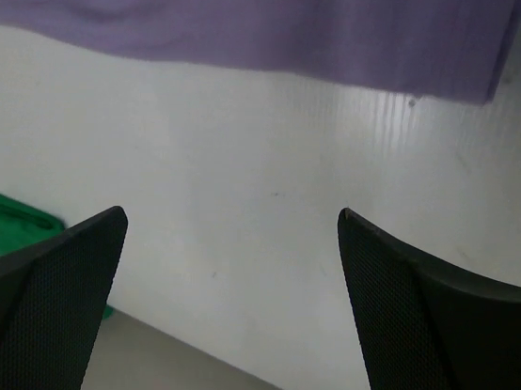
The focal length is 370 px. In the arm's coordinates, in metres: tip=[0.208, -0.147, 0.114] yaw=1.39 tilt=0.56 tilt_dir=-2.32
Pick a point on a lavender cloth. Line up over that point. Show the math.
Lavender cloth: pixel (254, 8)
Where the gripper would land: (316, 115)
Offset right in the picture ≈ -0.042 m
Offset up in the picture ≈ 0.058 m
Picture right, in the arm's axes = (cos(yaw), sin(yaw)) = (cos(1.39), sin(1.39)) = (0.180, 0.984)
Picture up, in the arm's axes = (-sin(yaw), cos(yaw)) = (-0.984, 0.180)
Move = offset right × picture right + offset up × picture up = -0.042 × (0.180, 0.984) + 0.058 × (-0.984, 0.180) = (-0.065, -0.031) m
Goal = tip + move = (0.208, -0.147) + (-0.065, -0.031) = (0.143, -0.178) m
Length of the move = √((-0.065)² + (-0.031)²) = 0.072 m
Lined up before the move (within 0.02 m)? 0.072 ≥ 0.02, so no
